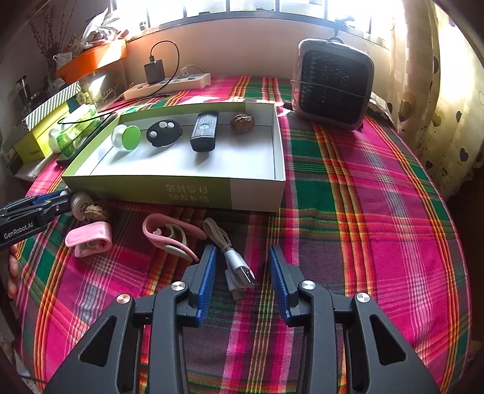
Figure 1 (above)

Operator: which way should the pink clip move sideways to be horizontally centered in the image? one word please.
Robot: right
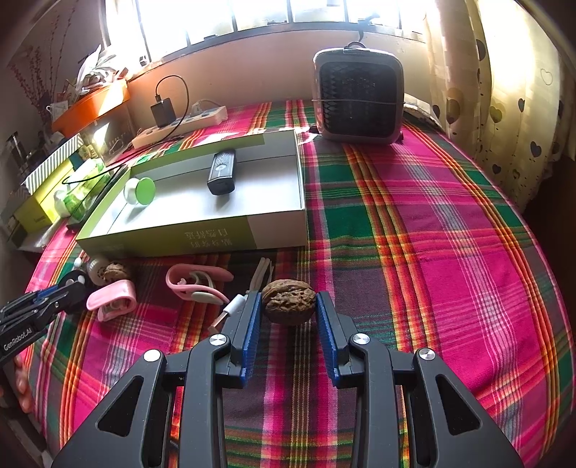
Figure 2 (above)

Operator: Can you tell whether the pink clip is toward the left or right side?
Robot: left
